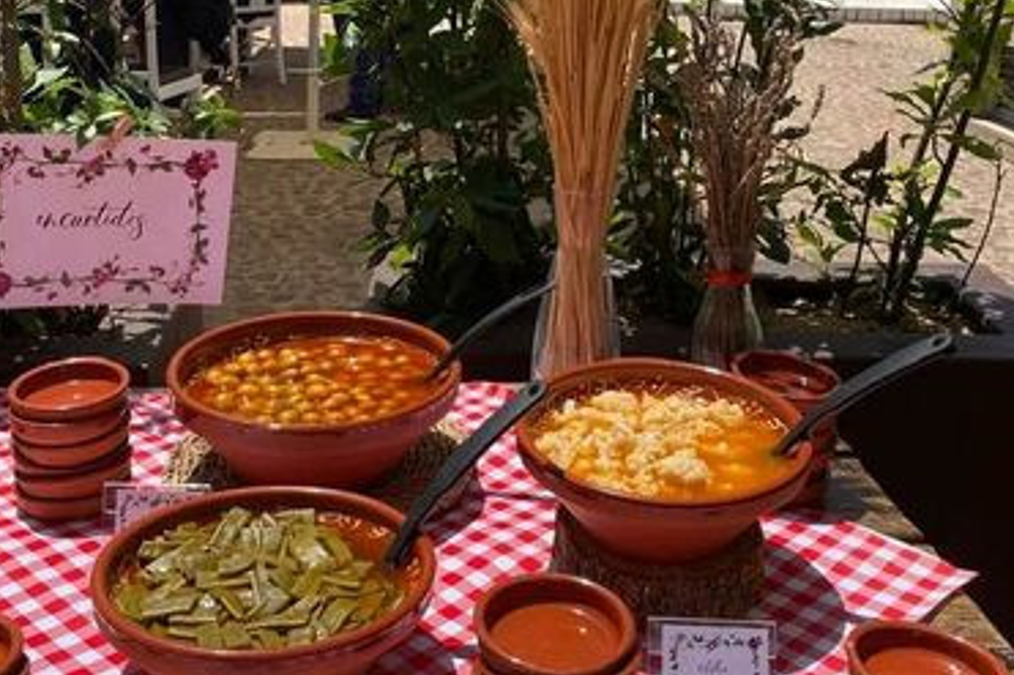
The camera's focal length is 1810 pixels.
length estimate for the large clay bowl of chickpea stew at x=312, y=394: 0.28 m
length estimate for the clay bowl with rice and cheese at x=662, y=455: 0.27 m
camera proximity the clay bowl of green beans at x=261, y=599 vs the large clay bowl of chickpea stew at x=312, y=394: the clay bowl of green beans
the clay bowl with rice and cheese at x=662, y=455 depth estimate: 1.68 m
